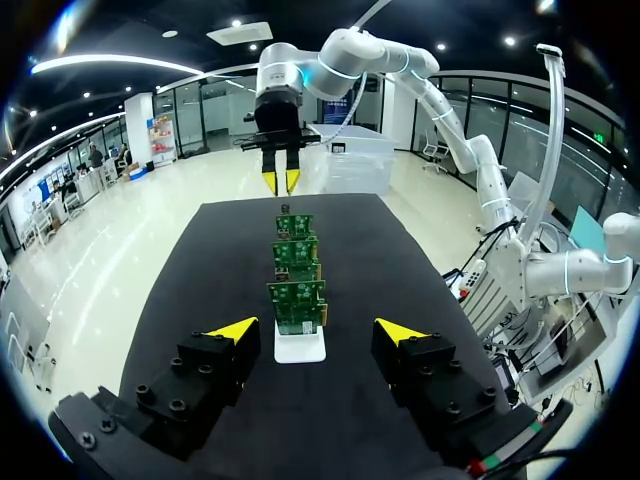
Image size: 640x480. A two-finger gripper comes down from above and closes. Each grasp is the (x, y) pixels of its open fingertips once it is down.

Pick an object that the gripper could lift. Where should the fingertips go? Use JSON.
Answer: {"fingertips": [[265, 297], [330, 299]]}

